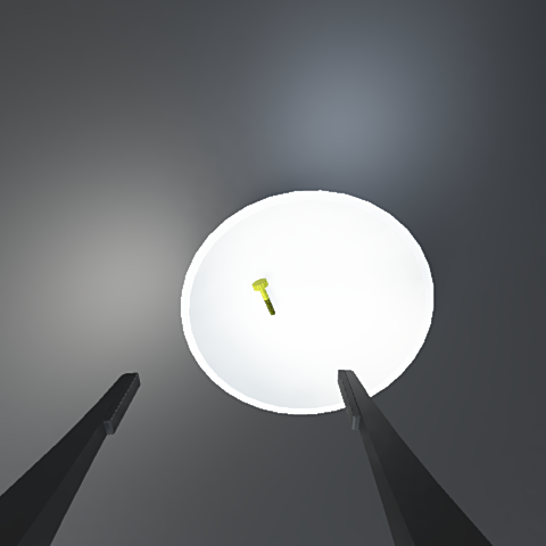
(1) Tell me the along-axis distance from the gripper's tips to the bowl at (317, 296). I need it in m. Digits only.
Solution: 0.040
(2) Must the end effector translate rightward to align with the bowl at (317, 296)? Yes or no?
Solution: yes
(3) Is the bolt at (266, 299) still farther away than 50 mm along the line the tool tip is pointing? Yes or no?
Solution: no
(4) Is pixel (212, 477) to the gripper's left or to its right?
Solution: left
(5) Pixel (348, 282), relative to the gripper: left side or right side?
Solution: right
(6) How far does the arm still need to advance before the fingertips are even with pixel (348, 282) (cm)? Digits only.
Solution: 4.0
